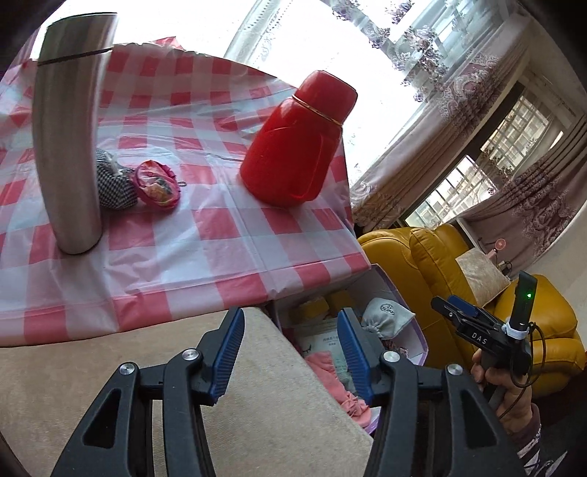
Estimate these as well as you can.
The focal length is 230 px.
Q1. Does the red checked tablecloth @ (219, 228) lie beyond 40cm of the camera? True or false?
A1. false

Q2. How far away does the point at (417, 155) sit from the point where this was shot in centimetres? Digits only.
A2. 102.8

Q3. Which one's nearer, the point at (195, 219) or the beige cushion @ (110, 348)?
A3. beige cushion @ (110, 348)

